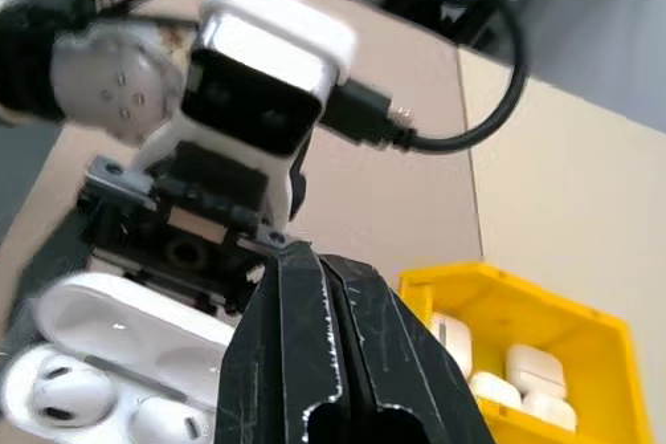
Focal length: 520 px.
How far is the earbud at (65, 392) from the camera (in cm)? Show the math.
Physical size ≈ 1.7 cm
Endpoints: (37, 380), (108, 412)
Size in the image = √((108 − 37)² + (412 − 380)²) = 78 px
Distance from the camera = focal length × physical size ÷ size in the image = 520 × 1.7 ÷ 78 = 11.3 cm
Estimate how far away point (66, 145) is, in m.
0.413
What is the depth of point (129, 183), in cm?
16.1
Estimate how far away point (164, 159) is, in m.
0.177
